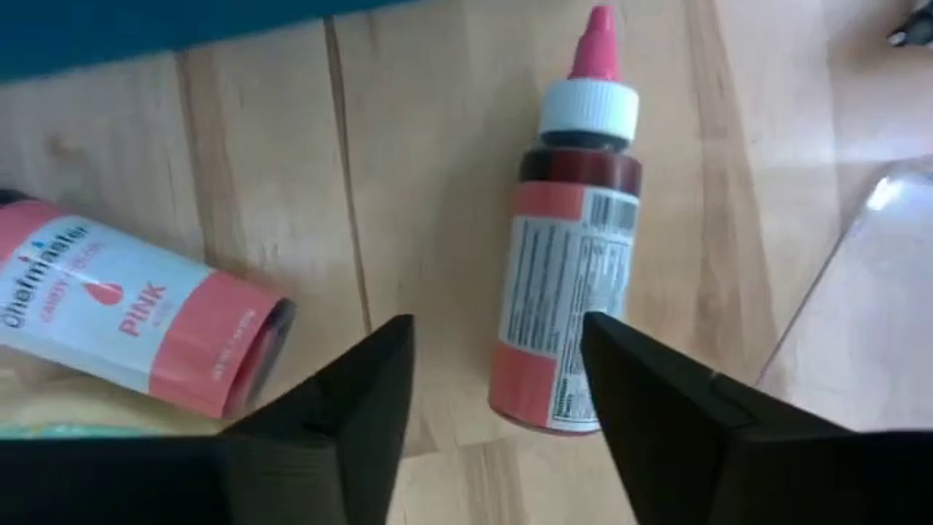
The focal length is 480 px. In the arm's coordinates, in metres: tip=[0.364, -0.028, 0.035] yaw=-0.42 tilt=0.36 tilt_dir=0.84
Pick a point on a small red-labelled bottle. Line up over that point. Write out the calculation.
Small red-labelled bottle: pixel (561, 269)
Where the gripper would land: (492, 325)
Gap right in the image: about 0.016 m
Gap up in the image: about 0.016 m
Image right, in the arm's axes = (cos(yaw), sin(yaw)) = (cos(-0.42), sin(-0.42)) = (0.913, -0.408)
Image up, in the arm's axes = (-sin(yaw), cos(yaw)) = (0.408, 0.913)
Move = gap right * image right + gap up * image up = 0.016 * (0.913, -0.408) + 0.016 * (0.408, 0.913) = (0.021, 0.008) m
Target = tip + move = (0.364, -0.028) + (0.021, 0.008) = (0.385, -0.020) m
Length of the move = sqrt(0.021^2 + 0.008^2) = 0.022 m
Lined up already (within 0.02 m)? 0.022 >= 0.02, so no
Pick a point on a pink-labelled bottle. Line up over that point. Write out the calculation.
Pink-labelled bottle: pixel (131, 309)
Where the gripper would land: (492, 325)
Gap right in the image: about -0.086 m
Gap up in the image: about 0.008 m
Image right, in the arm's axes = (cos(yaw), sin(yaw)) = (cos(-0.42), sin(-0.42)) = (0.913, -0.408)
Image up, in the arm's axes = (-sin(yaw), cos(yaw)) = (0.408, 0.913)
Move = gap right * image right + gap up * image up = -0.086 * (0.913, -0.408) + 0.008 * (0.408, 0.913) = (-0.075, 0.042) m
Target = tip + move = (0.364, -0.028) + (-0.075, 0.042) = (0.289, 0.014) m
Length of the move = sqrt((-0.075)^2 + 0.042^2) = 0.086 m
Lined up already (within 0.02 m)? 0.086 >= 0.02, so no
